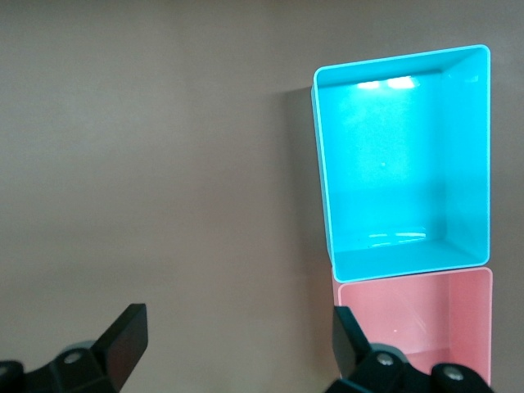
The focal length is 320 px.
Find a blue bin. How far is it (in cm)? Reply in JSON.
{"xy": [403, 120], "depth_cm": 52.8}
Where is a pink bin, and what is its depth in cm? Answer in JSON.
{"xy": [434, 315], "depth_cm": 58.3}
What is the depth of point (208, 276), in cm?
58.4
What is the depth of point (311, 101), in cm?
52.3
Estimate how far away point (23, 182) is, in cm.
55.2
